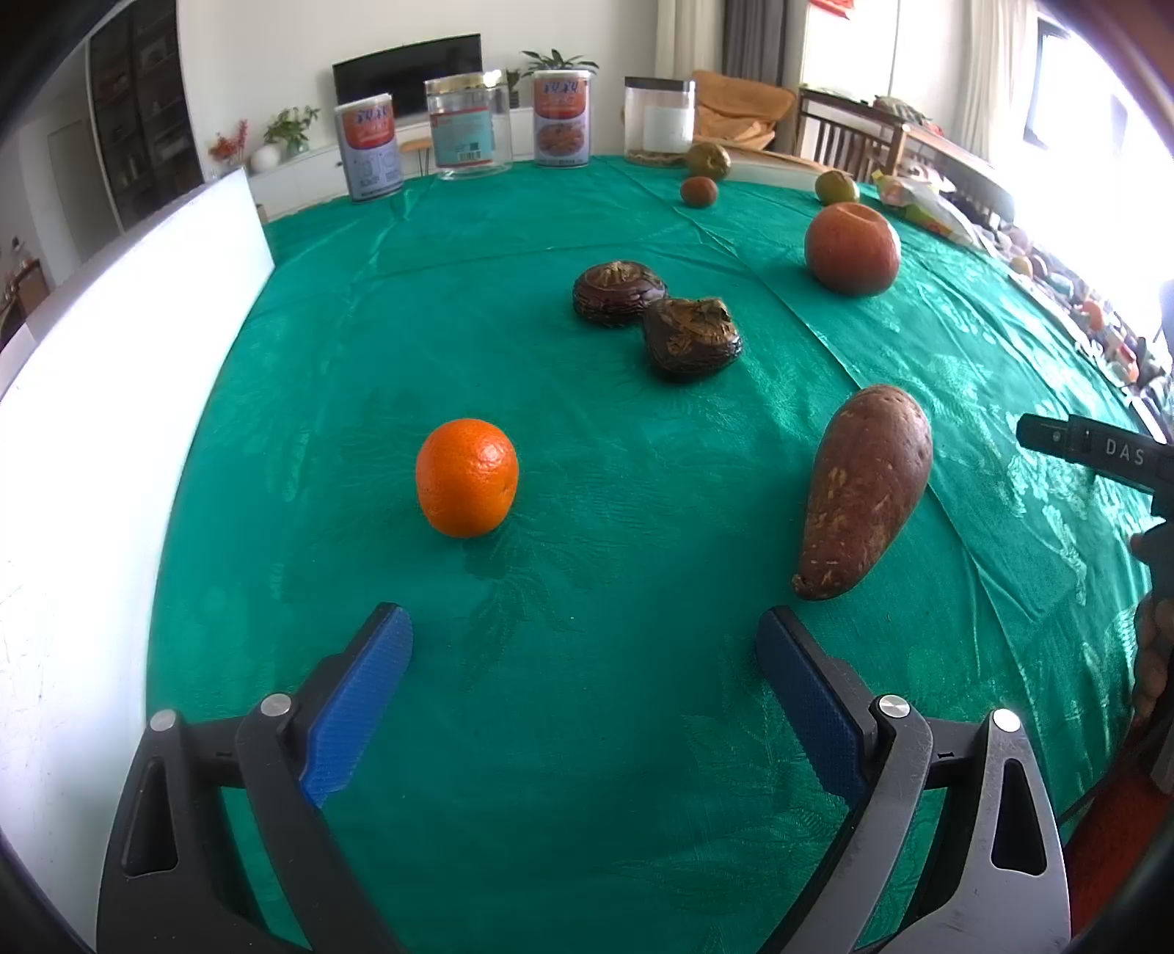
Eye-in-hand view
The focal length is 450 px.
Given the orange at 467,465, is the red apple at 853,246 left or right of it in the image?
Right
Which horizontal direction in the frame leads the orange at 467,465 to the brown sweet potato?
Right
The orange at 467,465 doesn't move. Which direction in the frame, up or down, does the red apple have to travel to reach it?
Down
The red apple is staying where it is; to get the orange at 467,465 there, must it go farther from the camera or closer to it?
Farther
